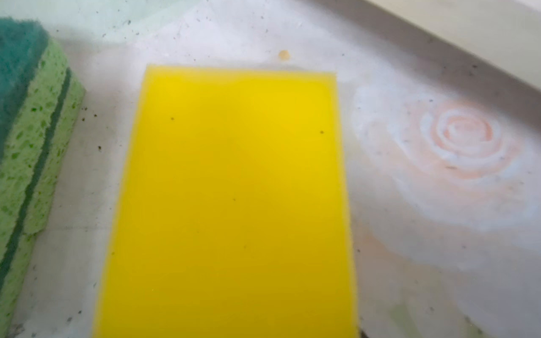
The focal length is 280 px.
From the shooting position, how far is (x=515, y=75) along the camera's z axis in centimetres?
8.7

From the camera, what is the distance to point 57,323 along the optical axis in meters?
0.097

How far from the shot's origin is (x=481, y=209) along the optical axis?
0.427ft

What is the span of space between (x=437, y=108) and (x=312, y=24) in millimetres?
71

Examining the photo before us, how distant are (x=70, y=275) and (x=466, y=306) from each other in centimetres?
15.0

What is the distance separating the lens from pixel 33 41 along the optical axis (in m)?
0.091

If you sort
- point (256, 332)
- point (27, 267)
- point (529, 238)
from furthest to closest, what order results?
1. point (529, 238)
2. point (27, 267)
3. point (256, 332)

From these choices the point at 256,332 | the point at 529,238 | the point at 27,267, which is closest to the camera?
the point at 256,332

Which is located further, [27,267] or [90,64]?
[90,64]

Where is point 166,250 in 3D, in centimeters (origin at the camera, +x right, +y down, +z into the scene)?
(-2.9, 2.1, 7.6)

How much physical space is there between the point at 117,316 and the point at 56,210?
6.8cm

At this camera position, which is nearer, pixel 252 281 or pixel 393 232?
pixel 252 281

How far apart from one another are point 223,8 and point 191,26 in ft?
0.066

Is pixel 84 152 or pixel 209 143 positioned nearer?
pixel 209 143

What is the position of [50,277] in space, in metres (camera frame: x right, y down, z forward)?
(-0.087, 0.040, 0.102)

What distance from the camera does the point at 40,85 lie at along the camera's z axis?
9.5 centimetres

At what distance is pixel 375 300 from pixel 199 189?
78 millimetres

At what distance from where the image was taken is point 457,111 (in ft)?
0.472

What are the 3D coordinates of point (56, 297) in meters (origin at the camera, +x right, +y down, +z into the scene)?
(-0.083, 0.046, 0.100)

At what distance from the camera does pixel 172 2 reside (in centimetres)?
15.1

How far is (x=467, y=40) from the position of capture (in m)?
0.087

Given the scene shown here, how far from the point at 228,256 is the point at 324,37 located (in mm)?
119

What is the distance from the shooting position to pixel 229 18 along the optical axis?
0.150 metres
